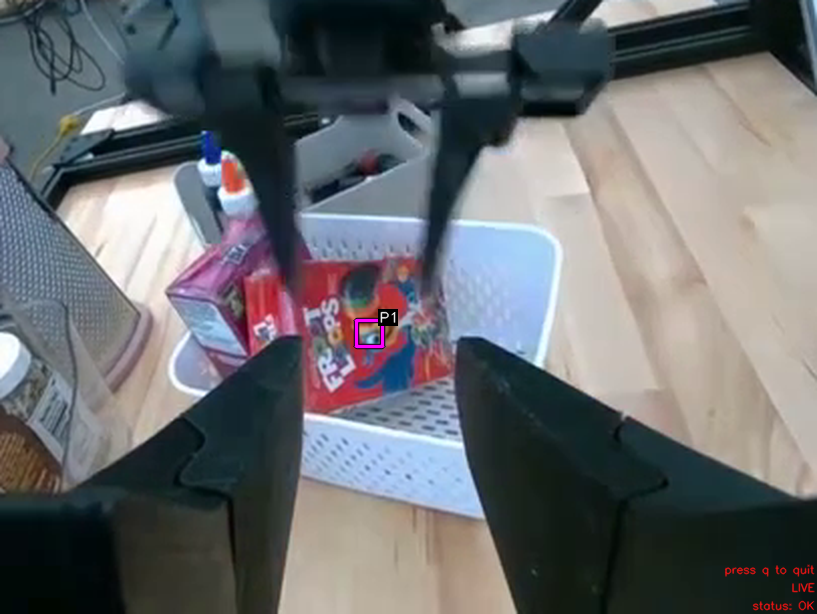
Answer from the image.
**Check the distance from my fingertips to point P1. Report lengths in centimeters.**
24.3 cm.

